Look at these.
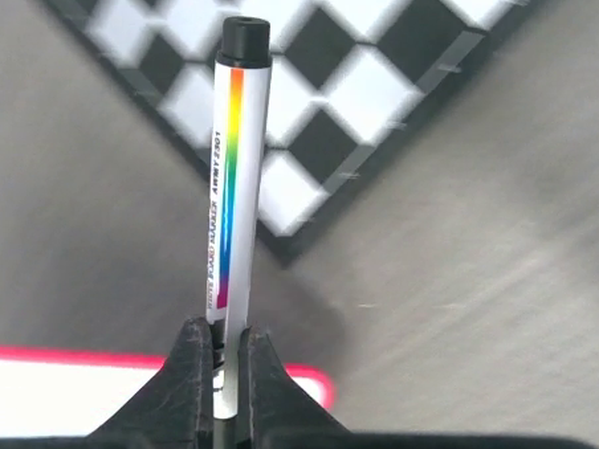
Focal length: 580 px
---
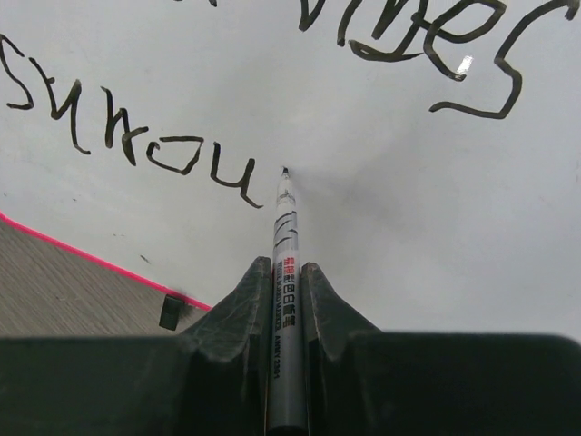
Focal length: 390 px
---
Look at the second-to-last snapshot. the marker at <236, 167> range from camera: 109mm
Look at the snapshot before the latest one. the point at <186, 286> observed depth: 399mm
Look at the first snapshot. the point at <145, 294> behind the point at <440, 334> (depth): 84mm
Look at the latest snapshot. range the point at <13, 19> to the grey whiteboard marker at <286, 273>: 184mm
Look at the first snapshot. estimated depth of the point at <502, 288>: 314mm
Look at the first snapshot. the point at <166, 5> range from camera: 337mm
